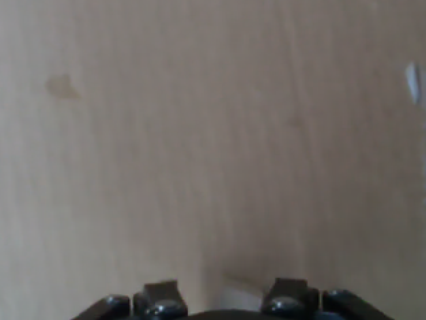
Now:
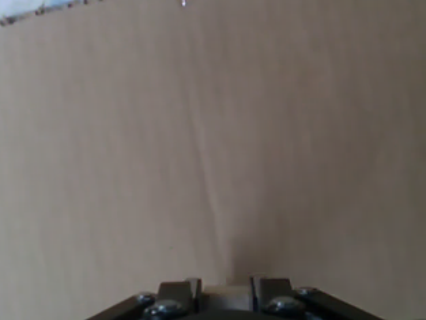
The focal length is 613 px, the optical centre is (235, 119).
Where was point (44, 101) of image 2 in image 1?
out of view
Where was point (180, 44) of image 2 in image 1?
out of view
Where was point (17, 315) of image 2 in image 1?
out of view
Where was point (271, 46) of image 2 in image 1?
out of view
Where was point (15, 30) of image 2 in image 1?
out of view
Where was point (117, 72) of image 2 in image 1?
out of view
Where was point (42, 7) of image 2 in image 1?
out of view
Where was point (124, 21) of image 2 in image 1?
out of view
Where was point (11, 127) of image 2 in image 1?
out of view
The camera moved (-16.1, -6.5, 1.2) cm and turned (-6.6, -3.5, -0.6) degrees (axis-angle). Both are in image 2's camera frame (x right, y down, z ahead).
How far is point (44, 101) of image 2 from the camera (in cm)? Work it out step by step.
In image 1: out of view, so can't triangulate
Estimated depth ≈ 29.3 cm
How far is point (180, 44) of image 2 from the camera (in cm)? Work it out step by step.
In image 1: out of view, so can't triangulate
Estimated depth ≈ 28.7 cm
